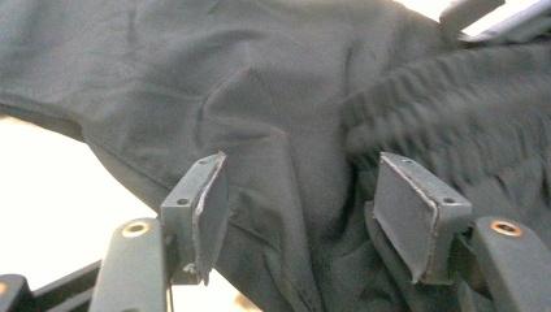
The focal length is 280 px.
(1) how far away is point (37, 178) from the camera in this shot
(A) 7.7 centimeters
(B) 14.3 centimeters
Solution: (B)
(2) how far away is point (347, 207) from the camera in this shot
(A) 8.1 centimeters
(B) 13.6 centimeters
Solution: (B)
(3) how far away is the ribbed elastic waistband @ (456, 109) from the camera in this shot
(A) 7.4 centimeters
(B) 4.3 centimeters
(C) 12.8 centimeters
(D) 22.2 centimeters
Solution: (C)
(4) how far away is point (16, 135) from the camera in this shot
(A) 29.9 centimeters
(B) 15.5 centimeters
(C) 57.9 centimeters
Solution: (B)
